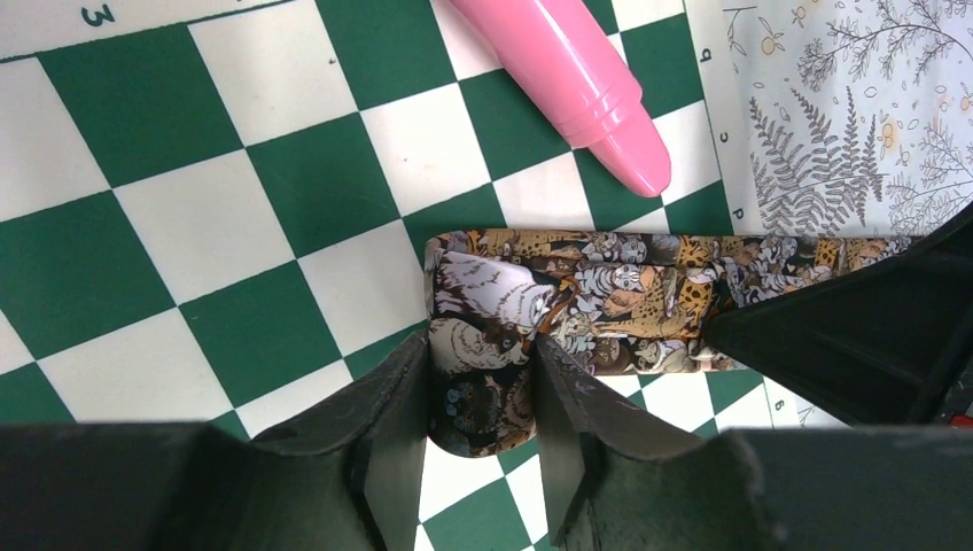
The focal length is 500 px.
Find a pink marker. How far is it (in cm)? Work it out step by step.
Position in the image: (575, 69)
Opposite edges: (539, 109), (614, 47)
Size in the image = sqrt((614 - 539)^2 + (109 - 47)^2) = 97 px
Physical size ≈ 3.1 cm
Depth = focal length * physical size / size in the image = 500 * 3.1 / 97 = 16.0 cm
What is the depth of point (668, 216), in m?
0.22
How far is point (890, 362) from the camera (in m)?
0.16
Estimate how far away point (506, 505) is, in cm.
20.3
